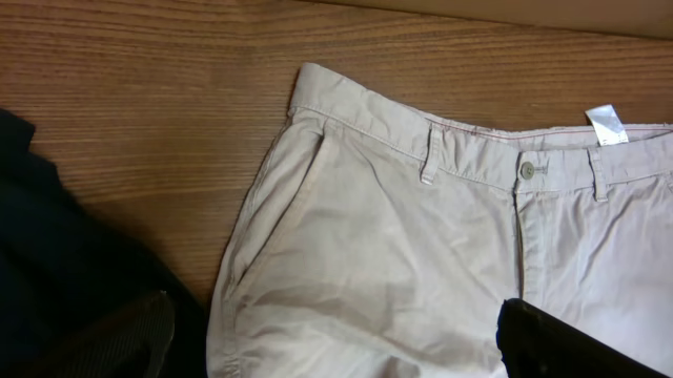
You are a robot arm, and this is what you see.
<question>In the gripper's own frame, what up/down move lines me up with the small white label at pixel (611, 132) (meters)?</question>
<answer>0.032 meters down</answer>
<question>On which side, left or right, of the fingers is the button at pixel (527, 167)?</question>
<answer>right</answer>
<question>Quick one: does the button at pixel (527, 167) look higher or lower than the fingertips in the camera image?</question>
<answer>higher</answer>
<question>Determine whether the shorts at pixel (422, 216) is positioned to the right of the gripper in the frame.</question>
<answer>yes</answer>
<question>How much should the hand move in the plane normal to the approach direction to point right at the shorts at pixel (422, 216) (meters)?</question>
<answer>0.077 meters to the right; 0.086 meters down</answer>
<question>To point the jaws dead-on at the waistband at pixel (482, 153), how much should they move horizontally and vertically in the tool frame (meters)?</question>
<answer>0.139 meters to the right; 0.041 meters down</answer>
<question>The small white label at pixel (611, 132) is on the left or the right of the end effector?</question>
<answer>right</answer>
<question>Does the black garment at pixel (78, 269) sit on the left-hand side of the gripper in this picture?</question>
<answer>yes</answer>
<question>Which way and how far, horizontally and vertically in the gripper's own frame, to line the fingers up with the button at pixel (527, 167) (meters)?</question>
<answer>0.189 meters to the right; 0.056 meters down</answer>
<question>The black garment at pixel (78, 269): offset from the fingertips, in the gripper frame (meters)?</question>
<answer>0.181 meters to the left; 0.082 meters down; 0.117 meters forward</answer>
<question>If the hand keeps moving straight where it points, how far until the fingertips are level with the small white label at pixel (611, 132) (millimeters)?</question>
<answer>285 millimeters</answer>
